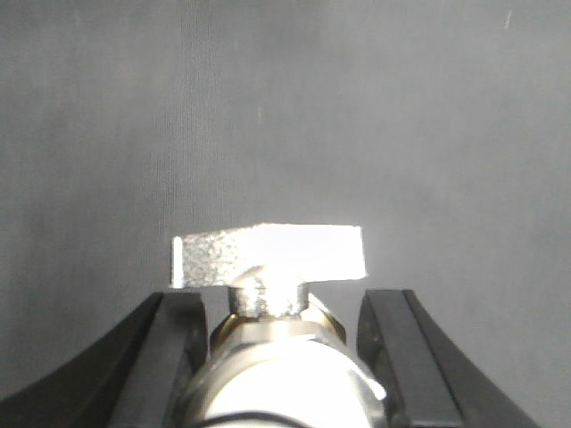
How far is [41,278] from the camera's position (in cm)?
40.4

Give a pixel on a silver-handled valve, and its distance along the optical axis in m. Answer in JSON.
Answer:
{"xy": [268, 254], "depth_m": 0.104}

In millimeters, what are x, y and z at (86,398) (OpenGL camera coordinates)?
(-31, -33, -72)

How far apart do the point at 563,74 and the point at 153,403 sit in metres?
0.705

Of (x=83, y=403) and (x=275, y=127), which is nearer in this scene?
(x=83, y=403)

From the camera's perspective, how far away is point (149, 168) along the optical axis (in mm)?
473

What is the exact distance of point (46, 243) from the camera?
1.381 feet

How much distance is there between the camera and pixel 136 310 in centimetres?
10.5

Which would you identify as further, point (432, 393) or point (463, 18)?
point (463, 18)

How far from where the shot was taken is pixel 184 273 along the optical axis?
0.343 ft

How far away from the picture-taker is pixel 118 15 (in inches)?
22.78

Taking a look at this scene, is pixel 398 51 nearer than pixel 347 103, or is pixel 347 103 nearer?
pixel 347 103

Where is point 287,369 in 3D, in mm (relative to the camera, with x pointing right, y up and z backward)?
(2, -33, -83)

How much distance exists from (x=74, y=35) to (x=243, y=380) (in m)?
0.583

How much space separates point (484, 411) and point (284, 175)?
0.418 meters

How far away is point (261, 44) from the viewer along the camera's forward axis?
58.1 cm

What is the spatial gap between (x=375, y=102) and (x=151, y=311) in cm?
49.6

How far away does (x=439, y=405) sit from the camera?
2.97 inches
